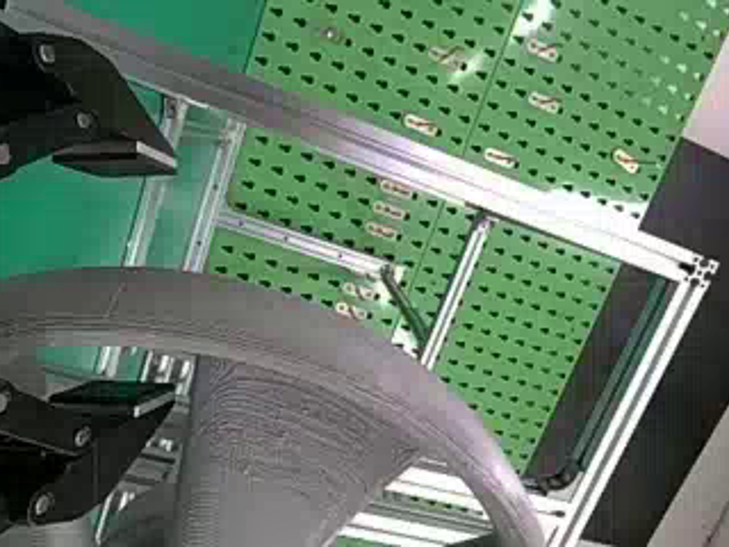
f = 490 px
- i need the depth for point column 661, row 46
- 111.1 centimeters
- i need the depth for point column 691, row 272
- 30.9 centimeters
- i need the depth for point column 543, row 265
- 119.3 centimeters
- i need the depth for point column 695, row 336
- 138.0 centimeters
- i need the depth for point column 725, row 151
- 130.9 centimeters
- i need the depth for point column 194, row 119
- 78.6 centimeters
